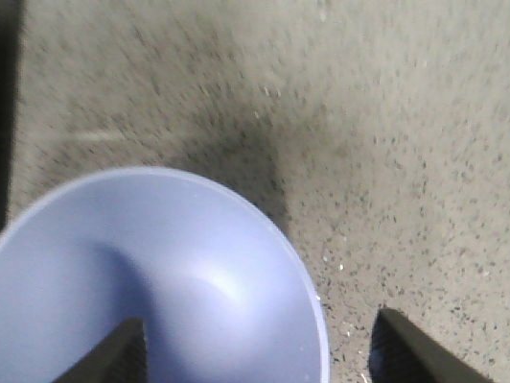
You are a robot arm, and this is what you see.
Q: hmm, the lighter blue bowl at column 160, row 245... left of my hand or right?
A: left
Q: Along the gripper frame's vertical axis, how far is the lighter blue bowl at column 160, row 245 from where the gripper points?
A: down by 1.0 in
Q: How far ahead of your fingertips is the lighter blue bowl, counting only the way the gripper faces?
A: approx. 4.9 in
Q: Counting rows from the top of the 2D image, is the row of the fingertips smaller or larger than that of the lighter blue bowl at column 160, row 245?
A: larger
